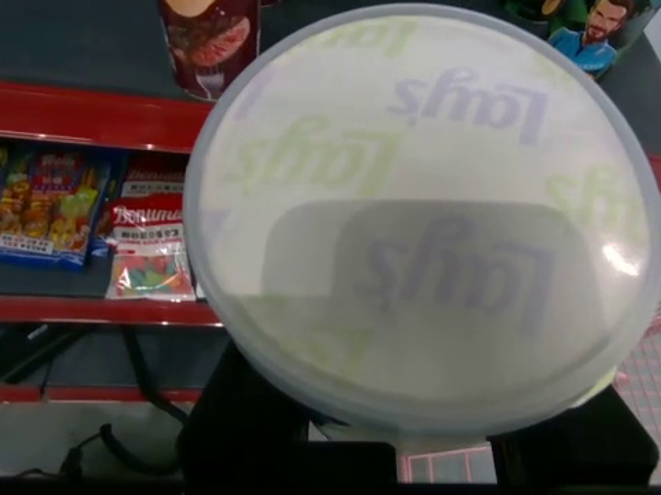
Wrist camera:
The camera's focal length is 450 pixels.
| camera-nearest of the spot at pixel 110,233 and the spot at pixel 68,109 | The spot at pixel 68,109 |
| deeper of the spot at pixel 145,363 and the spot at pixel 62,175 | The spot at pixel 145,363 |
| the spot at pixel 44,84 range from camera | 33 centimeters |
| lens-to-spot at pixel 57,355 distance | 103 centimeters |
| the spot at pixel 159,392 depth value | 102 centimeters |
